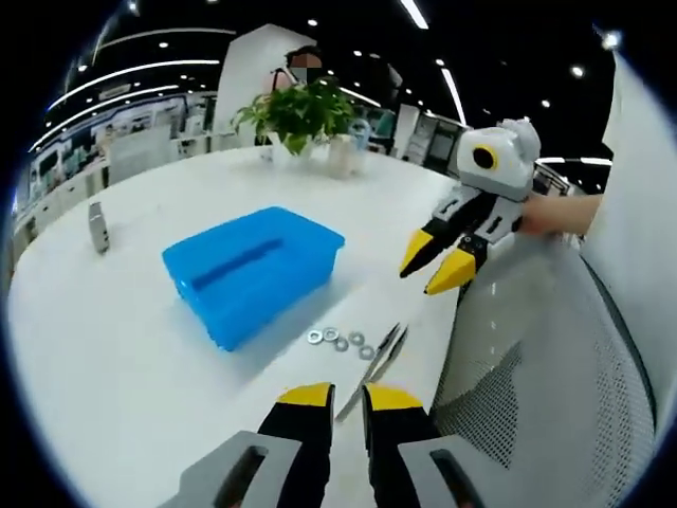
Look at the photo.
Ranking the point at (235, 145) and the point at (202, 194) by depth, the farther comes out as the point at (235, 145).
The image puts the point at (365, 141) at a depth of 67.0 cm.
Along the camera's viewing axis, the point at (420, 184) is 88.1 cm out.
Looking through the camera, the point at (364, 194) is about 57.7 cm away.
